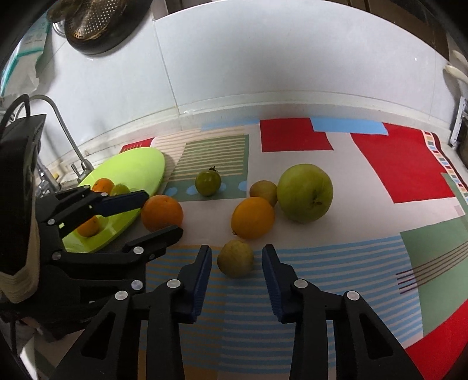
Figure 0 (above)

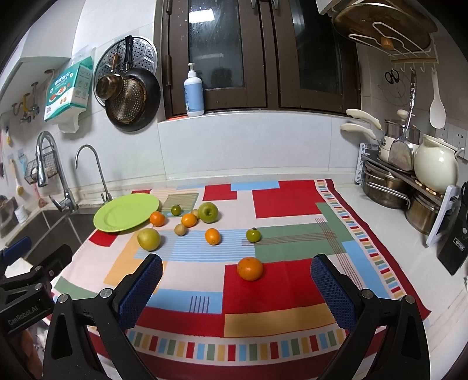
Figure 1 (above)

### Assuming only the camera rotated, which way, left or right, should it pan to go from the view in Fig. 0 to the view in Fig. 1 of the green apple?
right

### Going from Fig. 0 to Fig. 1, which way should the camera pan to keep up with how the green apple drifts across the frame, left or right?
left

